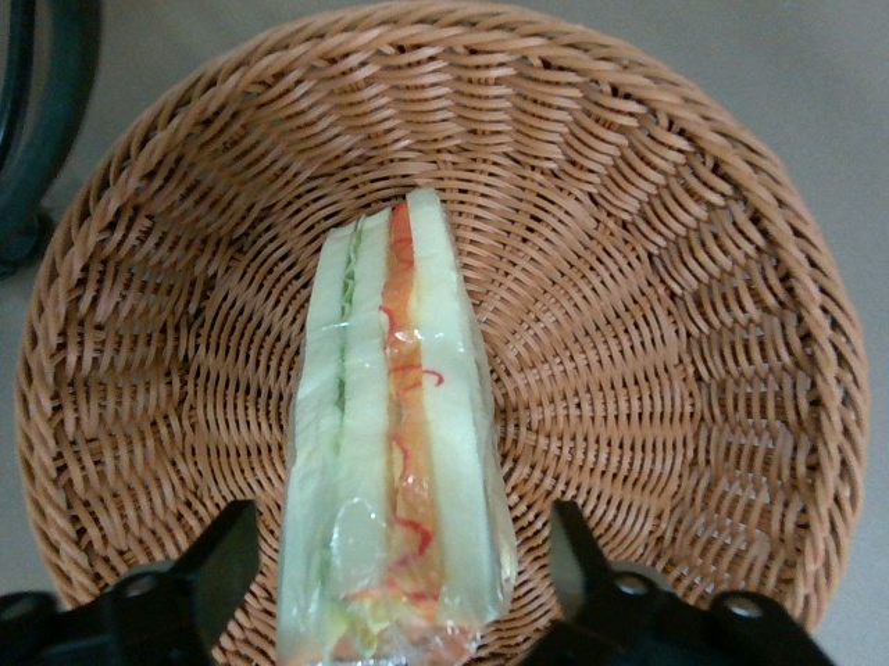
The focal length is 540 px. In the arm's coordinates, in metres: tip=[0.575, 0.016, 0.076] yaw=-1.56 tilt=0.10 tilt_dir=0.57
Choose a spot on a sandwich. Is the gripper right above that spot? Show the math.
Sandwich: pixel (395, 415)
Where the gripper would land: (408, 512)
Offset right in the picture ~ 0.000 m
Offset up in the picture ~ 0.035 m
Picture right, in the arm's axes = (cos(yaw), sin(yaw)) = (cos(-1.56), sin(-1.56)) = (0.011, -1.000)
Picture up, in the arm's axes = (-sin(yaw), cos(yaw)) = (1.000, 0.011)
Move = offset right * picture right + offset up * picture up = 0.000 * (0.011, -1.000) + 0.035 * (1.000, 0.011) = (0.035, 0.000) m
New position = tip + move = (0.575, 0.016) + (0.035, 0.000) = (0.610, 0.016) m
Distance to move = sqrt(0.035**2 + 0.000**2) = 0.035 m
Lined up (within 0.02 m)? 0.035 >= 0.02, so no
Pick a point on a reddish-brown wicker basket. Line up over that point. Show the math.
Reddish-brown wicker basket: pixel (667, 279)
Where the gripper would land: (408, 512)
Offset right in the picture ~ 0.098 m
Offset up in the picture ~ 0.071 m
Picture right, in the arm's axes = (cos(yaw), sin(yaw)) = (cos(-1.56), sin(-1.56)) = (0.011, -1.000)
Picture up, in the arm's axes = (-sin(yaw), cos(yaw)) = (1.000, 0.011)
Move = offset right * picture right + offset up * picture up = 0.098 * (0.011, -1.000) + 0.071 * (1.000, 0.011) = (0.072, -0.097) m
New position = tip + move = (0.575, 0.016) + (0.072, -0.097) = (0.647, -0.081) m
Distance to move = sqrt(0.072**2 + (-0.097)**2) = 0.121 m
Lined up already (within 0.02 m)? 0.121 >= 0.02, so no
